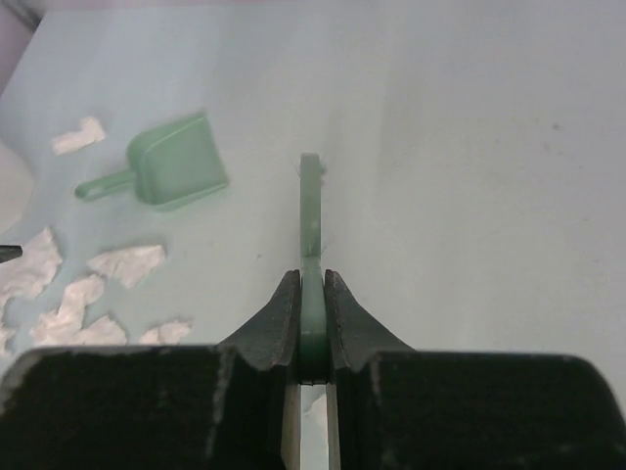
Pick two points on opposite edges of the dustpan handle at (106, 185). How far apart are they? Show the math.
True span ≈ 9.9 cm
Endpoints: (75, 196), (134, 176)
Span in pixels = √((134 - 75)² + (196 - 176)²) = 62 px
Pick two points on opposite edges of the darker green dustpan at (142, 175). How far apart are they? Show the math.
True span ≈ 22.8 cm
Endpoints: (78, 198), (216, 150)
Span in pixels = √((216 - 78)² + (198 - 150)²) = 146 px
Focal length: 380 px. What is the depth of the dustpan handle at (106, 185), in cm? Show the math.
Depth = focal length · true span / span in pixels = 380 · 9.9 / 62 = 60.7 cm
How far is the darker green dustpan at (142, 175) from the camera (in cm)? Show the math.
Depth = focal length · true span / span in pixels = 380 · 22.8 / 146 = 59.3 cm
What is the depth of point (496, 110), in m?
0.495
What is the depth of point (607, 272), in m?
0.402
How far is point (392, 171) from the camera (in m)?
0.495
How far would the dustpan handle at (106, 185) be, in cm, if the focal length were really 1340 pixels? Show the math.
Depth = focal length · true span / span in pixels = 1340 · 9.9 / 62 = 214.0 cm
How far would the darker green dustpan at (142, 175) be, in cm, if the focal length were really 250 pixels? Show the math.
Depth = focal length · true span / span in pixels = 250 · 22.8 / 146 = 39.0 cm
